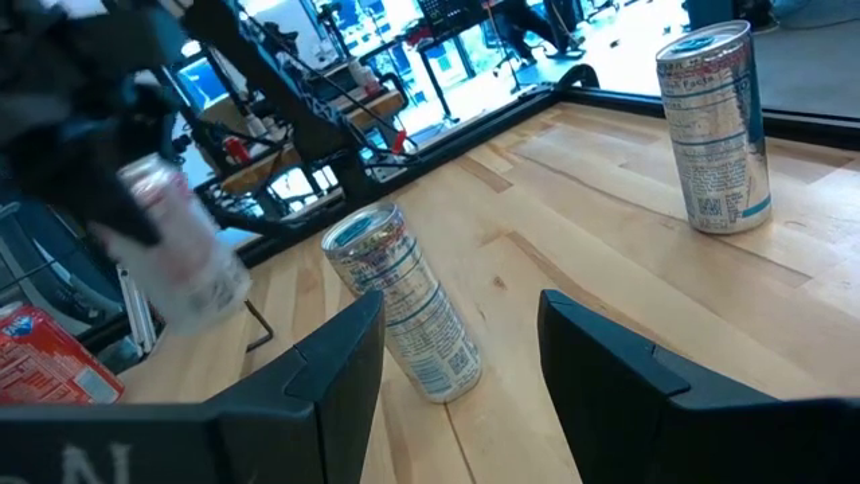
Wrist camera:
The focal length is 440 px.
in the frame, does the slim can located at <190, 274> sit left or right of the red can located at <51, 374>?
right
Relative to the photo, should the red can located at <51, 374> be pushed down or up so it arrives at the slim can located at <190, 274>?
up
